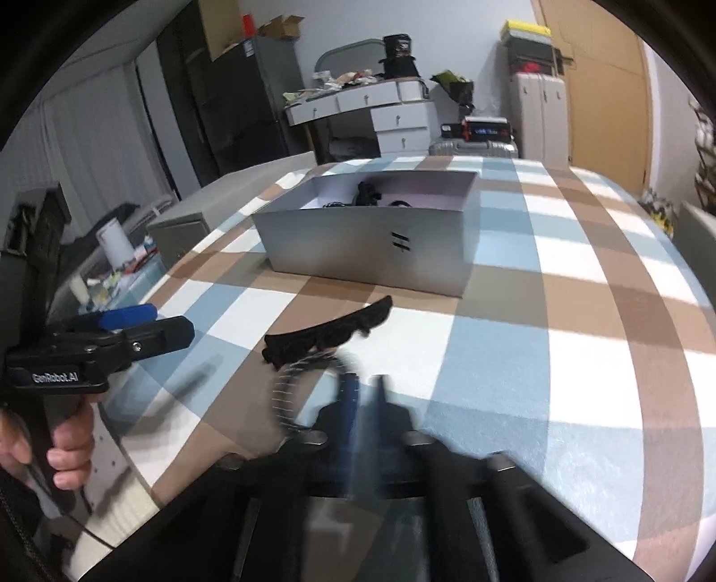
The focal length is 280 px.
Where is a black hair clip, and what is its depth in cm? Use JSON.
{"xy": [287, 348], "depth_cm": 16.9}
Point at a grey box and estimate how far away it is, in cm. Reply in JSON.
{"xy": [421, 247], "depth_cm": 17.2}
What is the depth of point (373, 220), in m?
0.174
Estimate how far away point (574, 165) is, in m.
1.382
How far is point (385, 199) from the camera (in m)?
0.261
